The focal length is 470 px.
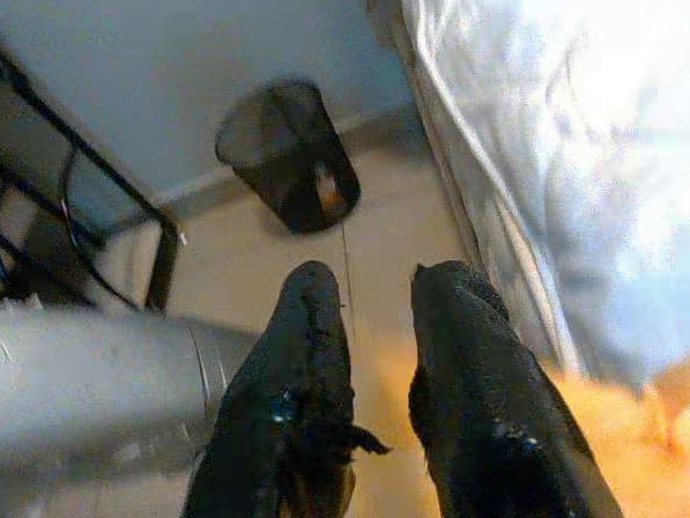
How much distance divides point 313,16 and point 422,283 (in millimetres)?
967

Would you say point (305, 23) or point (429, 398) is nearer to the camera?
point (429, 398)

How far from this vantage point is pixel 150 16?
0.893 meters

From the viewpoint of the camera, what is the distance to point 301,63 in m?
0.983

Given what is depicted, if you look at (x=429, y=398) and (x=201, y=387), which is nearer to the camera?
(x=429, y=398)

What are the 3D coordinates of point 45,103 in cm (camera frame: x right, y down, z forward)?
(-65.9, -34.2, 99.9)

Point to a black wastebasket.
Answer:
(286, 154)

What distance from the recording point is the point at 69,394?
0.208 metres

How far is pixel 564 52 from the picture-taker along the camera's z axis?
21.2 cm

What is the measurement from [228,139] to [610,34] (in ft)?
2.788

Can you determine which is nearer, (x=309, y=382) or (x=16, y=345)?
(x=309, y=382)

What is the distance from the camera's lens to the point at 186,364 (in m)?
0.269

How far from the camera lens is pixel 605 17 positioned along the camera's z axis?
204 mm

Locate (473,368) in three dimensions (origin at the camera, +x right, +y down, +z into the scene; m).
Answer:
(0.018, 0.015, 0.064)

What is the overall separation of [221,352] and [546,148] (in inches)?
8.79

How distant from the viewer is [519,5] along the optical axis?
0.816 ft

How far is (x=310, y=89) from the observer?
90.8 centimetres

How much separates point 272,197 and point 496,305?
936mm
